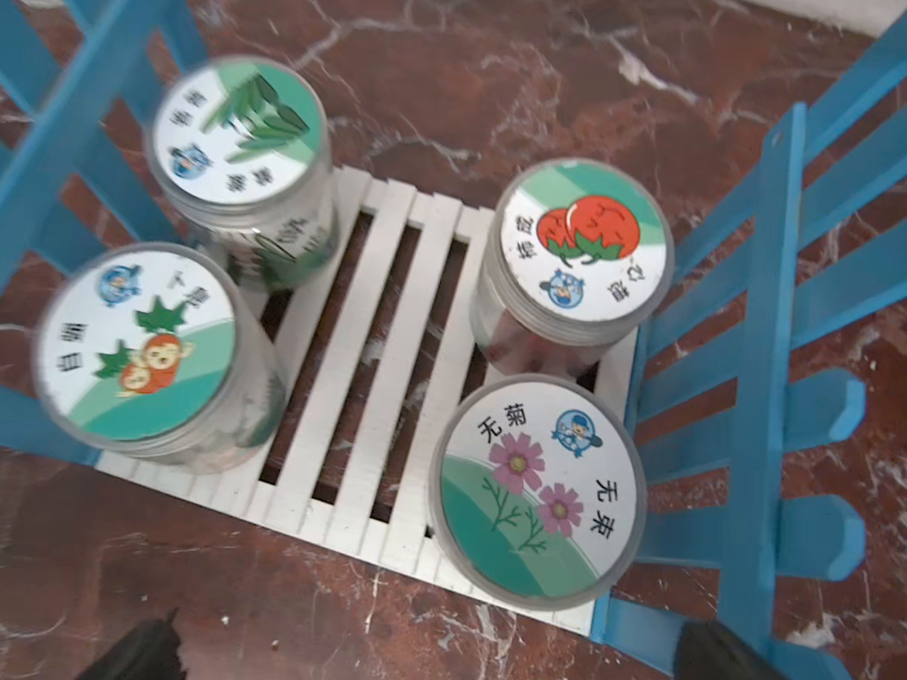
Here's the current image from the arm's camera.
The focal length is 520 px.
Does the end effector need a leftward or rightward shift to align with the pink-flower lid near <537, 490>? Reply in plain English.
For the pink-flower lid near <537, 490>, it's right.
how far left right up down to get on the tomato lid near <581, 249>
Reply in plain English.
7 cm right and 2 cm up.
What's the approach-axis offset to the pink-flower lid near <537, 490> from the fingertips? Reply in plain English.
Close to 9 cm.
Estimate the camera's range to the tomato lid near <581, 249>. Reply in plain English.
The tomato lid near <581, 249> sits about 24 cm away.
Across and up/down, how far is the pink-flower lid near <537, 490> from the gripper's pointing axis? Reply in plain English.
To center the pink-flower lid near <537, 490> on the tool axis, the gripper moves 4 cm right and 5 cm down.
